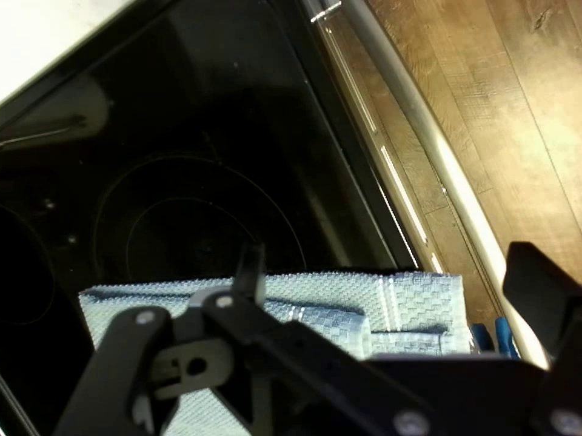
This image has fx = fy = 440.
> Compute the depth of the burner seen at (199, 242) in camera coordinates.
438 mm
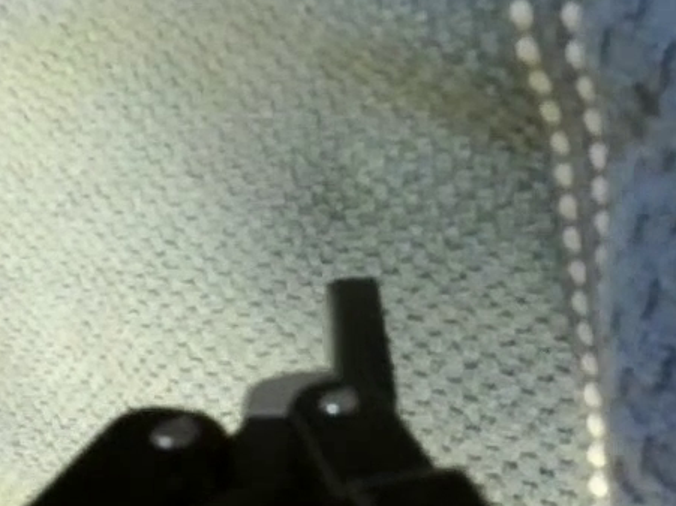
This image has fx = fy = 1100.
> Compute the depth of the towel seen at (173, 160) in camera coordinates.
238 mm
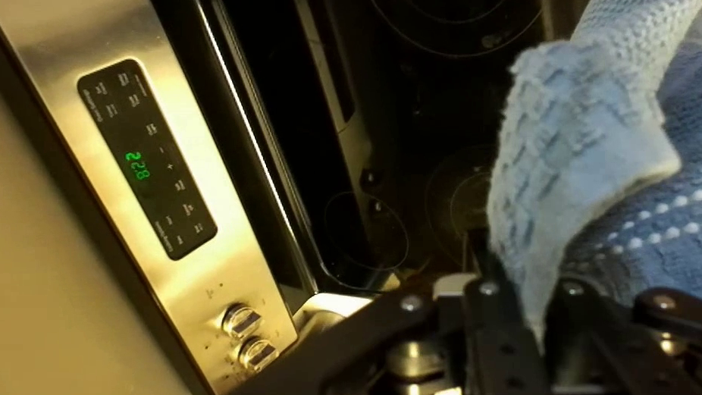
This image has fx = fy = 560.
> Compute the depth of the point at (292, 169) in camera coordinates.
910 mm
